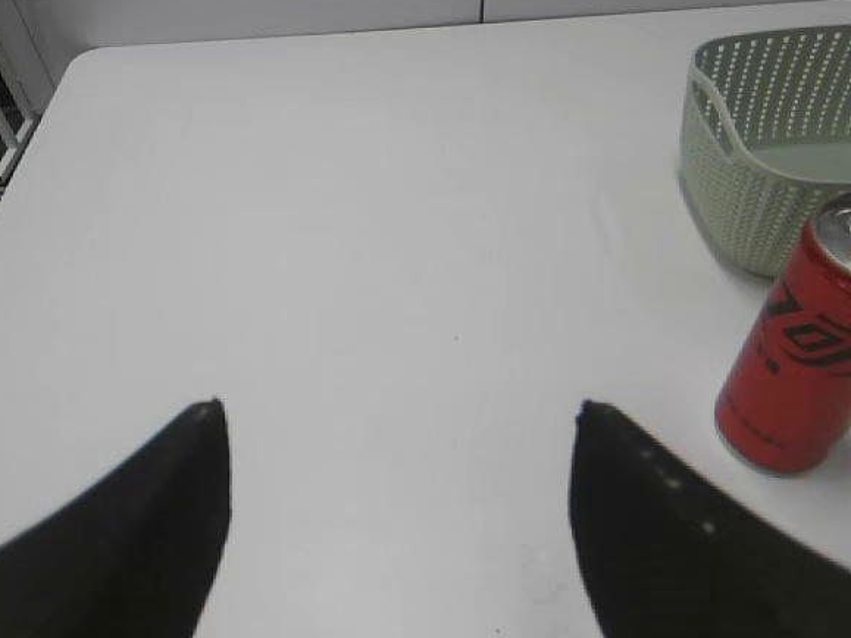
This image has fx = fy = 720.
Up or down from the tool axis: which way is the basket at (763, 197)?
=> down
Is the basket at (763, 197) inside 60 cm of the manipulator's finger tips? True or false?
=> True
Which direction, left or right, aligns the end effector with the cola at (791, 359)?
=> right
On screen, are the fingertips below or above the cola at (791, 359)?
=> Below
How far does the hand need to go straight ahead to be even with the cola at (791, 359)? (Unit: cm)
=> 17.2
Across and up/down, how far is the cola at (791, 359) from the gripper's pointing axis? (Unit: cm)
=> 16.7 to the right, 7.1 down
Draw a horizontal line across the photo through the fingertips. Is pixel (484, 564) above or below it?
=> Below
